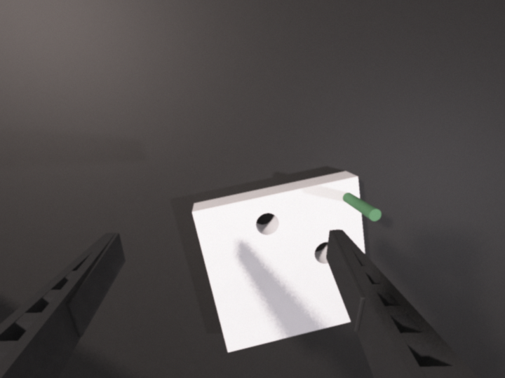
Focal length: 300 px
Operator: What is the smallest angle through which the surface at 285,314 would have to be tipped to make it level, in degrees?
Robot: 0
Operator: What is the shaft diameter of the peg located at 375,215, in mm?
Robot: 8
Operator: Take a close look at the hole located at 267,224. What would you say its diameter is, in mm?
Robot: 19
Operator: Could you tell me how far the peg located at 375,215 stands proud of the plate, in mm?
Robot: 42
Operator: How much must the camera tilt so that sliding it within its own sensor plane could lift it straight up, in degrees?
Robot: 74
